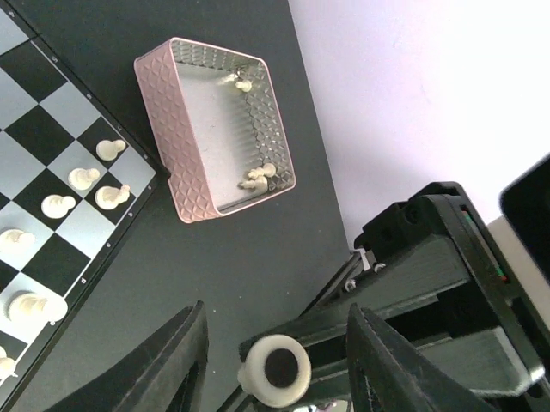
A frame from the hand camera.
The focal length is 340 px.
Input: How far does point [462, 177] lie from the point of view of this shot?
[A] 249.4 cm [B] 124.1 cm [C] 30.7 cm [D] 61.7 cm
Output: D
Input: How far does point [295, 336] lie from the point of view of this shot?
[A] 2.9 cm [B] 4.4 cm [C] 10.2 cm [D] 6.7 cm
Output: C
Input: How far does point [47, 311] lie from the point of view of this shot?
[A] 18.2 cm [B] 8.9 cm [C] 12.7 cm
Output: A
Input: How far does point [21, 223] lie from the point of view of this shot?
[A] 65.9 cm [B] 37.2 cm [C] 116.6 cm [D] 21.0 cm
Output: D
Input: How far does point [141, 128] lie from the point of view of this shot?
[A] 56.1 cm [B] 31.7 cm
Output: B
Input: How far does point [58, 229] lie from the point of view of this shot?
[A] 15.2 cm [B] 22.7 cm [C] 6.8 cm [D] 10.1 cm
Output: B
